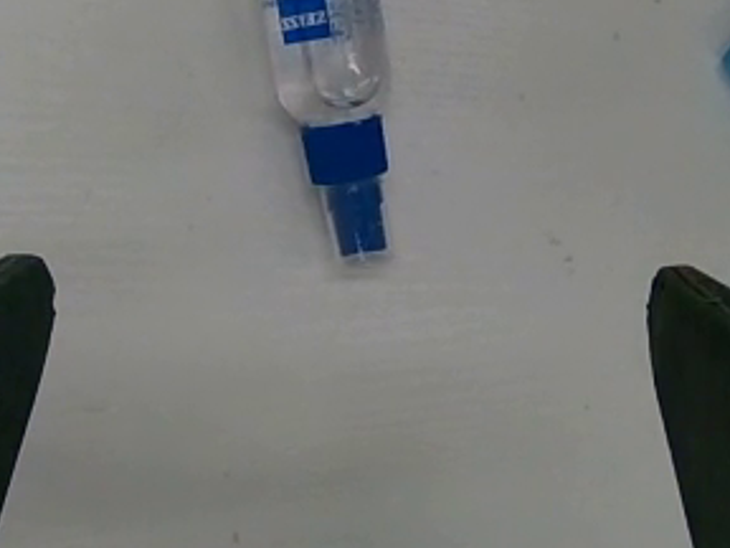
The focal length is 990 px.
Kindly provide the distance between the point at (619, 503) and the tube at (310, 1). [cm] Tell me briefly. Roughly 19.5 cm in a straight line.
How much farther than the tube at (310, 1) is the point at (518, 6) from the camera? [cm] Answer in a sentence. The point at (518, 6) is farther by 4.7 cm.
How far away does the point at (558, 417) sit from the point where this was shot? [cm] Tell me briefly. Roughly 32.3 cm.
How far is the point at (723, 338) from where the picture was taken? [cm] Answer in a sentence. The point at (723, 338) sits about 11.8 cm away.
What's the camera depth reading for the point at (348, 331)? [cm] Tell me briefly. Somewhere near 29.6 cm.
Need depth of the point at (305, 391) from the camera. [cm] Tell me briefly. Close to 29.4 cm.
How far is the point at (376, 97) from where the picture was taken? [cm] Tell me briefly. About 26.4 cm from the camera.
